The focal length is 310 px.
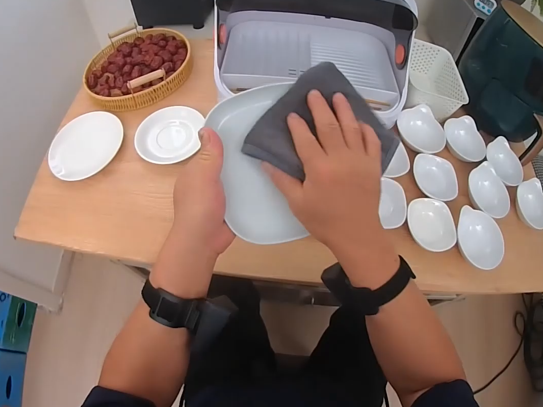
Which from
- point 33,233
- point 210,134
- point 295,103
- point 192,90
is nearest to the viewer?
point 210,134

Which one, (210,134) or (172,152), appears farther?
(172,152)

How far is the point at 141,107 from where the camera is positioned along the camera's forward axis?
615 millimetres

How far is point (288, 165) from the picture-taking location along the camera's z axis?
0.319 meters

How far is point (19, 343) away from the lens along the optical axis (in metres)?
0.908

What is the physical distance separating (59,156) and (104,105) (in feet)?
0.498

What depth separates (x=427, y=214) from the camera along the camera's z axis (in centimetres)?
49.3

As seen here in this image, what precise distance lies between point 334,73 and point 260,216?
18.6 centimetres

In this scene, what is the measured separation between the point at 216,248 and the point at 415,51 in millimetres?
677

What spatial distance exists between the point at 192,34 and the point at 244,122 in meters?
0.766

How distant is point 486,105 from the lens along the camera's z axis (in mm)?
580

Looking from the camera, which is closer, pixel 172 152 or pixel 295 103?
pixel 295 103

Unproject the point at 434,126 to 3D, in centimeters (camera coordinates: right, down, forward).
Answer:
(34.0, -16.1, 57.1)

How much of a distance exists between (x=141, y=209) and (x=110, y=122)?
0.216 metres

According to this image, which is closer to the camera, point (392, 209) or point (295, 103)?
point (295, 103)

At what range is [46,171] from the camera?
1.713 feet

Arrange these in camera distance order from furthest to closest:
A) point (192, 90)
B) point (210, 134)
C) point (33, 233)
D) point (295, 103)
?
point (192, 90), point (33, 233), point (295, 103), point (210, 134)

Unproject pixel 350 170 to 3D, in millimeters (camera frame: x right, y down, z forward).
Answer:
(77, -32, 298)

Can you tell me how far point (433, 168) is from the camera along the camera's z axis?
1.770ft

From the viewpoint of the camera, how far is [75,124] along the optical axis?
1.828 ft

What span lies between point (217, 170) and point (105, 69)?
1.881ft

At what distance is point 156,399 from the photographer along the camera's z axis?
0.951 feet

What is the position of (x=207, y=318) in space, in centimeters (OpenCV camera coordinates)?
(-6.6, 11.9, 30.5)
